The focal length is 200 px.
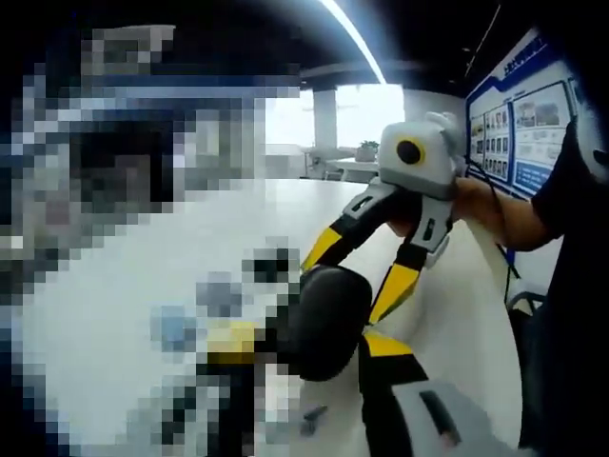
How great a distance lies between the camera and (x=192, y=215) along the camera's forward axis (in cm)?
57.9

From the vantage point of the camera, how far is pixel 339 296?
0.404 feet

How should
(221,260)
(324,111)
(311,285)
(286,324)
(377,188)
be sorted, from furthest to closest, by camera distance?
(324,111) → (221,260) → (377,188) → (311,285) → (286,324)

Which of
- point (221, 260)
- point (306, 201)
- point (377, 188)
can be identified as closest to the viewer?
point (377, 188)

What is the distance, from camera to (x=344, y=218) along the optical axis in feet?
0.607

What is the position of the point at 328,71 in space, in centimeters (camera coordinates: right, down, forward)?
(39.8, -359.8, 318.9)

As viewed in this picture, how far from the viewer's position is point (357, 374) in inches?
5.87

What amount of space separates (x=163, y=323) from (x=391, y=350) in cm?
26.2

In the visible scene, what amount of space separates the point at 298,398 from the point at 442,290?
0.233 meters

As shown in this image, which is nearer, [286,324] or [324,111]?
[286,324]

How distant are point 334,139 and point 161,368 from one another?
485.7cm

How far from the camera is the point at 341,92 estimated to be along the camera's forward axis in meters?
3.687

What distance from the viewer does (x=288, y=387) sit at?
5.51 inches

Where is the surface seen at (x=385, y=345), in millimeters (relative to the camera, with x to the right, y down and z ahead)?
(40, 56, 90)

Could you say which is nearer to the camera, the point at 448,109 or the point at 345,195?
the point at 345,195

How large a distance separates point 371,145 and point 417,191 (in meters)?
2.759

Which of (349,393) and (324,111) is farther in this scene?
(324,111)

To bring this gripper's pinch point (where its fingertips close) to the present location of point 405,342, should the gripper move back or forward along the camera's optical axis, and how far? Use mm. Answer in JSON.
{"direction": "forward", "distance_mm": 50}

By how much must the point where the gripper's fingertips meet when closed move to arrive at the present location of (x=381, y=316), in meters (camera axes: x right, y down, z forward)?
(0.052, 0.003, 0.002)

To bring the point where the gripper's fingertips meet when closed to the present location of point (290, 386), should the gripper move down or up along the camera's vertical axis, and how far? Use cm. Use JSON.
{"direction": "down", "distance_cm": 7.8}

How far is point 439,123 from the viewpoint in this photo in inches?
5.40

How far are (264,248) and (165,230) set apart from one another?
0.359 metres

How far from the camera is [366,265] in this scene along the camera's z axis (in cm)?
30.7

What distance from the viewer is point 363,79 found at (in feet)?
10.597

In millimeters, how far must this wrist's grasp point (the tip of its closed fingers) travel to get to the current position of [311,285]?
21

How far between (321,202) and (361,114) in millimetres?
4299

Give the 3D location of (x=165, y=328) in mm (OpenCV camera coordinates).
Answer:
(-183, 113, 186)
